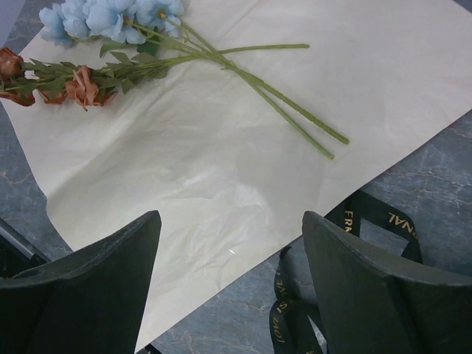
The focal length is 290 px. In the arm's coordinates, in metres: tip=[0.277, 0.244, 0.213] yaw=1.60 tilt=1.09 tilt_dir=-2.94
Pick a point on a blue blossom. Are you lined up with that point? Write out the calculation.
Blue blossom: pixel (159, 14)
Spot straight below the gripper: (284, 226)
Gap right in the image ≈ -0.159 m
Gap up in the image ≈ 0.298 m
Image right, in the arm's axes = (cos(yaw), sin(yaw)) = (cos(1.60), sin(1.60)) = (-0.029, 1.000)
Image up, in the arm's axes = (-sin(yaw), cos(yaw)) = (-1.000, -0.029)
Move = gap right × image right + gap up × image up = -0.159 × (-0.029, 1.000) + 0.298 × (-1.000, -0.029) = (-0.293, -0.168) m
Goal = tip + move = (0.277, 0.244) + (-0.293, -0.168) = (-0.016, 0.076) m
Length of the move = √((-0.293)² + (-0.168)²) = 0.338 m
Lined up (within 0.02 m)? 0.338 ≥ 0.02, so no
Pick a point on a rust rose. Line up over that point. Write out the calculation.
Rust rose: pixel (81, 88)
Spot straight below the gripper: (284, 226)
Gap right in the image ≈ -0.254 m
Gap up in the image ≈ 0.183 m
Image right, in the arm's axes = (cos(yaw), sin(yaw)) = (cos(1.60), sin(1.60)) = (-0.029, 1.000)
Image up, in the arm's axes = (-sin(yaw), cos(yaw)) = (-1.000, -0.029)
Move = gap right × image right + gap up × image up = -0.254 × (-0.029, 1.000) + 0.183 × (-1.000, -0.029) = (-0.176, -0.259) m
Goal = tip + move = (0.277, 0.244) + (-0.176, -0.259) = (0.101, -0.015) m
Length of the move = √((-0.176)² + (-0.259)²) = 0.313 m
Already lined up (within 0.02 m)? 0.313 ≥ 0.02, so no
